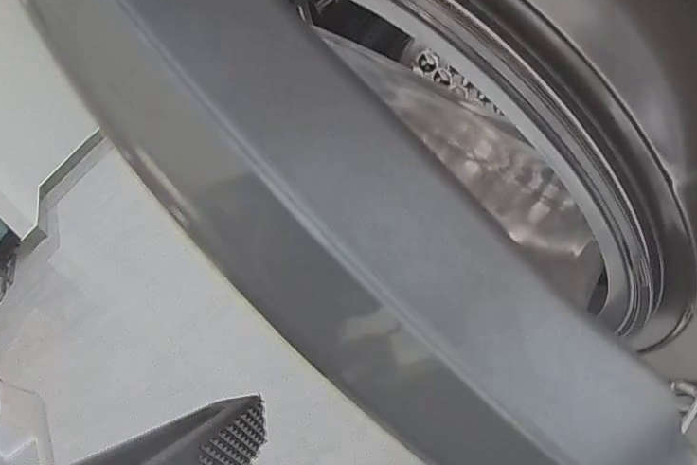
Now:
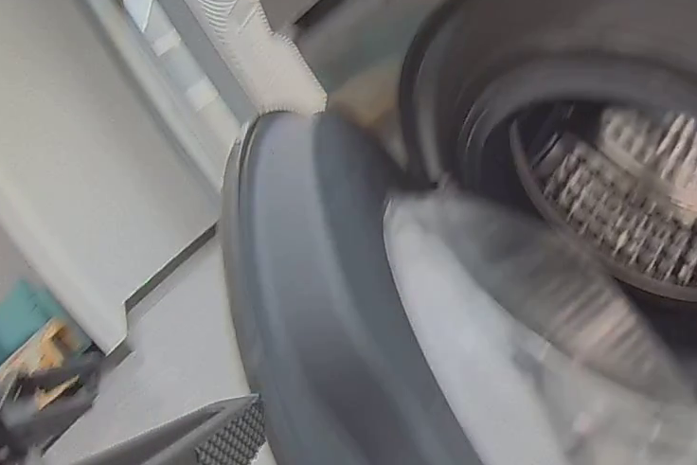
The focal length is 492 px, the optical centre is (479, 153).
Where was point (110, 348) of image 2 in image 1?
[24, 234]
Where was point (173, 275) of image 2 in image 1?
[87, 157]
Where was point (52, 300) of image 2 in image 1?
out of view
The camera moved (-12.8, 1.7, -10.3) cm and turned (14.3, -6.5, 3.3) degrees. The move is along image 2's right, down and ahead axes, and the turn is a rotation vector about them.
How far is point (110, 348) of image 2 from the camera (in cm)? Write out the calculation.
In image 1: (24, 234)
Lens distortion: too large to triangulate
Depth ≈ 228.9 cm
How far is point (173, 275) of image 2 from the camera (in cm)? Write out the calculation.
In image 1: (87, 157)
Lens distortion: too large to triangulate
Depth ≈ 309.2 cm
